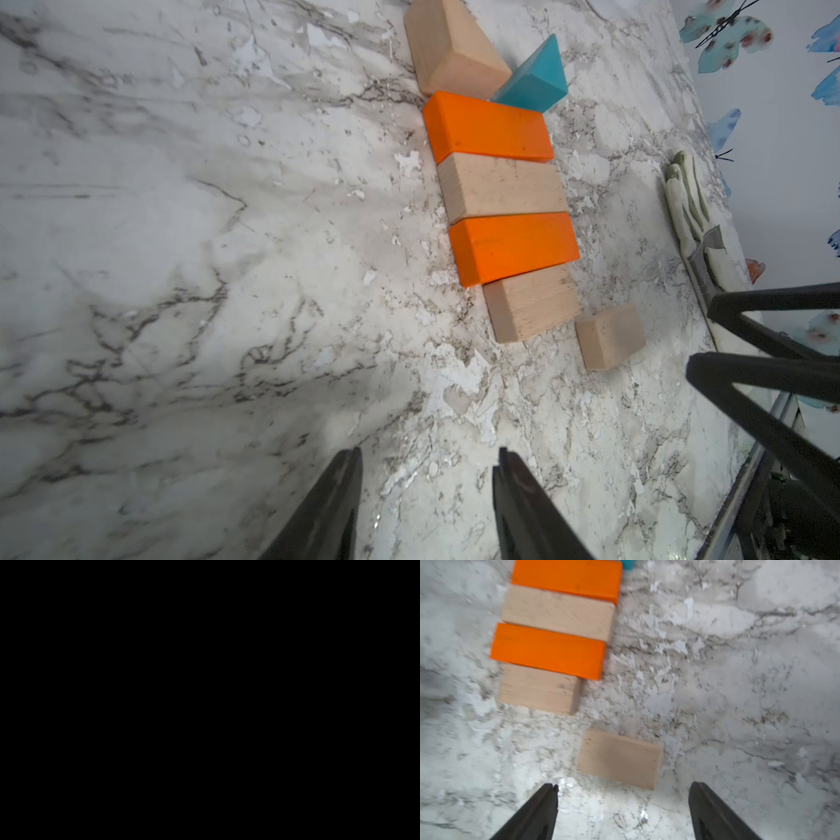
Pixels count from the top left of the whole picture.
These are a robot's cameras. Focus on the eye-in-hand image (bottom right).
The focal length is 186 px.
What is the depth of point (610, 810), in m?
0.145
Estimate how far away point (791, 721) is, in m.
0.147
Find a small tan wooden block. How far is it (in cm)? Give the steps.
Pixel: (619, 758)
Edge pixels: (580, 748), (660, 768)
Span in pixels = sqrt((660 - 580)**2 + (768 - 748)**2) = 82 px
Actual span ~ 5.9 cm
Depth = focal length * actual span / span in pixels = 186 * 5.9 / 82 = 13.4 cm
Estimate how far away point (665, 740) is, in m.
0.148
